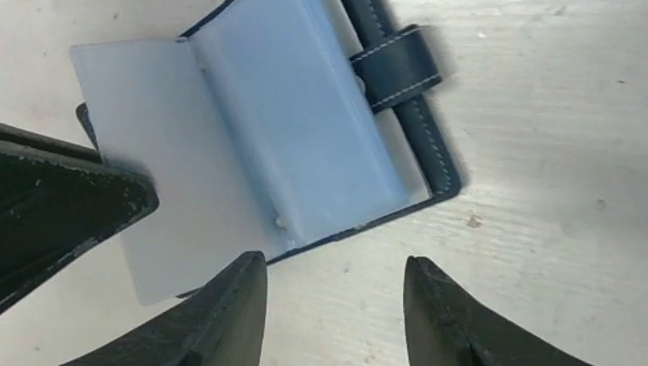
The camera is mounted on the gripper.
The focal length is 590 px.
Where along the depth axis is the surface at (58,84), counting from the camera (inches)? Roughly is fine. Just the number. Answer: 12
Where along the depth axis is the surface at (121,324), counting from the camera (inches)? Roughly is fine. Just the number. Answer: 13
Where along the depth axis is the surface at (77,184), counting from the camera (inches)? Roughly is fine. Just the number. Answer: 7
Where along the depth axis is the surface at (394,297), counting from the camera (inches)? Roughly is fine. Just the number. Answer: 9
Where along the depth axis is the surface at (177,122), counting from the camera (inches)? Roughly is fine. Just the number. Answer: 9
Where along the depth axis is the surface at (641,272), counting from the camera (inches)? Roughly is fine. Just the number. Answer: 8
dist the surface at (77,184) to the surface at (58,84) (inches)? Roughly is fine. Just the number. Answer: 5
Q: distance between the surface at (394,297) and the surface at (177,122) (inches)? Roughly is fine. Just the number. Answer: 4
